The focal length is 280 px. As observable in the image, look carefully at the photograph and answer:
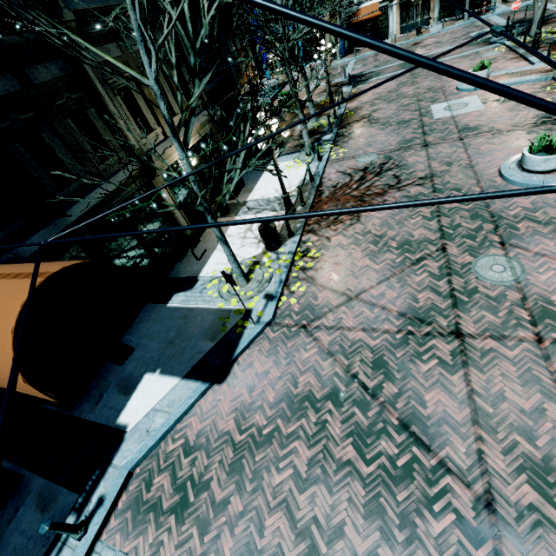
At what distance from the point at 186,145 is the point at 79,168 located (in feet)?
12.7

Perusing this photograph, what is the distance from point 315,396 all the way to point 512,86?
17.8 metres

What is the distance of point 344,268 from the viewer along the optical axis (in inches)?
325

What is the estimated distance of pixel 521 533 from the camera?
3736 mm

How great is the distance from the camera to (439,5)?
28.8 meters

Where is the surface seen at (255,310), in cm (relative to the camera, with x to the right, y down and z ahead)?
(-63, 93, 791)

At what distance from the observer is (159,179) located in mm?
9719

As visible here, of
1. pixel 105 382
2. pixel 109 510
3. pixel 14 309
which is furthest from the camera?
pixel 105 382

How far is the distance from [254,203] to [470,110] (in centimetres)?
1111

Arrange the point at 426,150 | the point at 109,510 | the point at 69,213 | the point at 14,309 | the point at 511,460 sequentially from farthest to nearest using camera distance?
the point at 426,150 → the point at 69,213 → the point at 109,510 → the point at 511,460 → the point at 14,309

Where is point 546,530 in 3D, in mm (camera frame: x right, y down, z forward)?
(3572, 3353, 3693)

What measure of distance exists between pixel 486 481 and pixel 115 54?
13278mm

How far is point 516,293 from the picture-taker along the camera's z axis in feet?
20.1

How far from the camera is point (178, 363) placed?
24.2 ft

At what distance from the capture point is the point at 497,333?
5656 millimetres

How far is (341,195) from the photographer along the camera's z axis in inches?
440

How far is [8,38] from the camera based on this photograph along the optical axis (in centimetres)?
629

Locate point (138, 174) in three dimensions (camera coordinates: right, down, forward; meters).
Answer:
(-4.57, -3.40, 9.12)

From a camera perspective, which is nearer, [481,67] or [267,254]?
[267,254]

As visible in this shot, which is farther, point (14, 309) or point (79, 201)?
point (79, 201)

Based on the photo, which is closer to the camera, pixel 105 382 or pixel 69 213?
pixel 69 213

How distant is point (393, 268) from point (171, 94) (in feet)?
33.8

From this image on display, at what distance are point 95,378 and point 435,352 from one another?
8.80 meters
